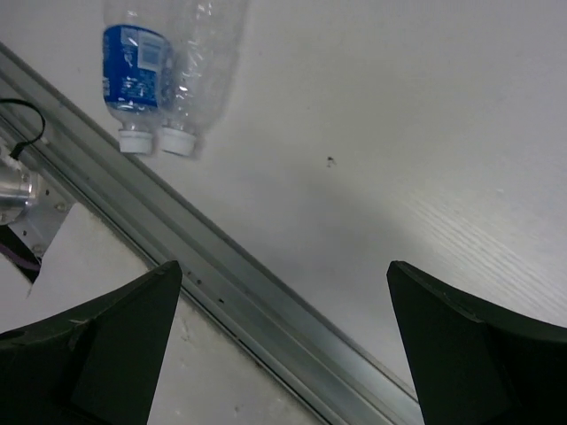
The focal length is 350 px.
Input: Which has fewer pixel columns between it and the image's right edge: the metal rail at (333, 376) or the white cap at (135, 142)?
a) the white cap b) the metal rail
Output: b)
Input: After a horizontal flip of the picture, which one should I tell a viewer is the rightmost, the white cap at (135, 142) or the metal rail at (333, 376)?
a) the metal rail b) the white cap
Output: b)
